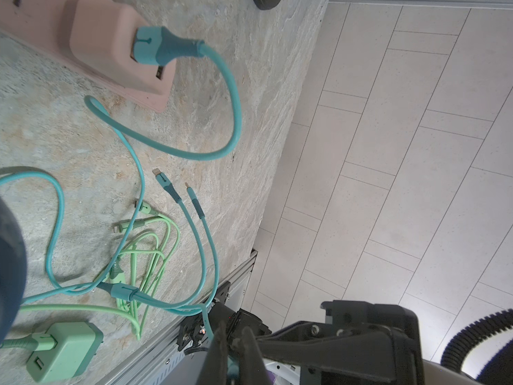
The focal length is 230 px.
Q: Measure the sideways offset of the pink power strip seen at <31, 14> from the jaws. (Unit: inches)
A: Left: 3.8in.
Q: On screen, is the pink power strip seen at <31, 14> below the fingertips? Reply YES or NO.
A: NO.
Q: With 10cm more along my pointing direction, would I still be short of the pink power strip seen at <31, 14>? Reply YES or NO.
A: NO.
